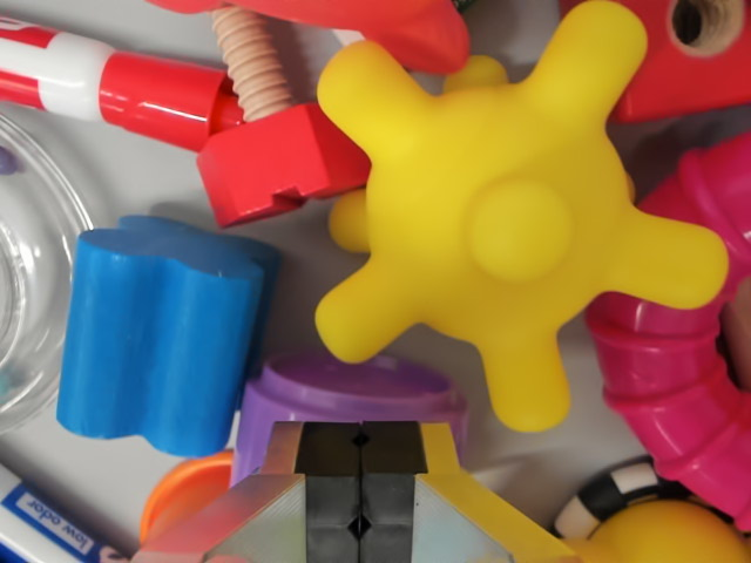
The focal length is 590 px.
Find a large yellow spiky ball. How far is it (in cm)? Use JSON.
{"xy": [511, 224], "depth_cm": 8.4}
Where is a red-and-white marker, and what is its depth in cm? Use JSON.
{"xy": [106, 82], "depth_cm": 12.1}
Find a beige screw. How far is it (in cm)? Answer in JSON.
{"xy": [272, 151], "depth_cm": 11.3}
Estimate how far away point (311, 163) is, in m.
0.112
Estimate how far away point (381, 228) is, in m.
0.102
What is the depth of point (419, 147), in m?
0.096
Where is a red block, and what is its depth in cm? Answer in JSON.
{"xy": [694, 59], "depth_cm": 10.3}
